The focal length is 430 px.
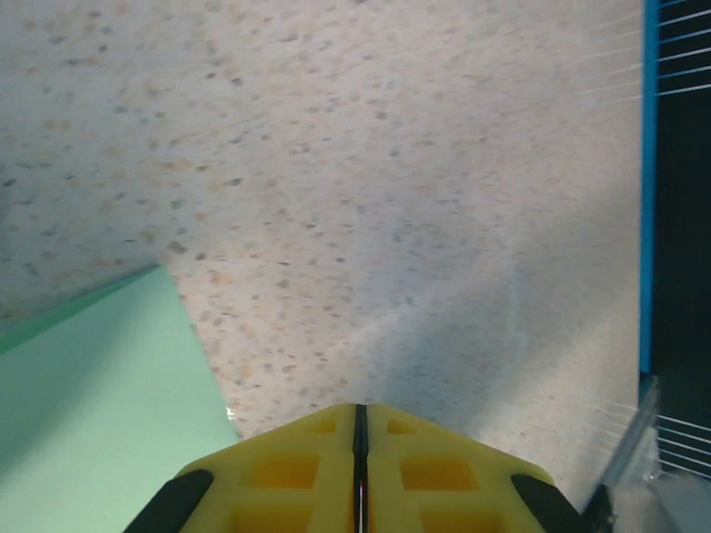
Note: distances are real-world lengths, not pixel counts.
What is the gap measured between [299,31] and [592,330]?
0.364 m

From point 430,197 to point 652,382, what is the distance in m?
0.531

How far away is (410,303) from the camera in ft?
0.673

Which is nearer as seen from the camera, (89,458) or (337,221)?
(89,458)

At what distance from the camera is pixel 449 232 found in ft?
0.731

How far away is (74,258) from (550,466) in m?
0.369

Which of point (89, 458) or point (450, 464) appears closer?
point (450, 464)

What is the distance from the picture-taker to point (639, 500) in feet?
0.380

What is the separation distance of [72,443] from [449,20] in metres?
0.226

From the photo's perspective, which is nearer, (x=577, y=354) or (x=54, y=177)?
(x=54, y=177)

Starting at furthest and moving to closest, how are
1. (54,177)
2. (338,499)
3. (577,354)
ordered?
1. (577,354)
2. (54,177)
3. (338,499)

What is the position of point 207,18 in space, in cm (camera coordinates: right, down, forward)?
(-4.4, -7.4, 12.8)

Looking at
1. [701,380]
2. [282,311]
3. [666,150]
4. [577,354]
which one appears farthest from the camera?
[701,380]

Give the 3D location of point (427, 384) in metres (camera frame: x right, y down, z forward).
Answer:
(0.036, 0.060, 0.220)

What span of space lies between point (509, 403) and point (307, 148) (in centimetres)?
22.1

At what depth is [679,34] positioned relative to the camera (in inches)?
18.16

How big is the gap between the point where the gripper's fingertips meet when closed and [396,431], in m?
0.017

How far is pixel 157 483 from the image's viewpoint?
0.424ft

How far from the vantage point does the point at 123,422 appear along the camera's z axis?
0.121 meters

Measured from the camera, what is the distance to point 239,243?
0.142 metres

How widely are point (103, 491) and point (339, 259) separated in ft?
0.347

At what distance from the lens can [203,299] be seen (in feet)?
0.442

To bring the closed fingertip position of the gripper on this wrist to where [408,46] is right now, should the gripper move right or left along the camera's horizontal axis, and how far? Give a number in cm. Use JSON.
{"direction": "right", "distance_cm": 2.2}

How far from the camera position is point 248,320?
146 mm

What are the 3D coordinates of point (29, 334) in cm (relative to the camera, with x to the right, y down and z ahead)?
(-8.0, 1.7, 10.5)

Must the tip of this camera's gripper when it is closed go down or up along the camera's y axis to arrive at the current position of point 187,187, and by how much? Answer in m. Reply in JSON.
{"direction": "up", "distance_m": 0.058}

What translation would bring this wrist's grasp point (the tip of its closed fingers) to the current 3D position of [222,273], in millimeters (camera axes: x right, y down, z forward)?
(-44, -32, 45)
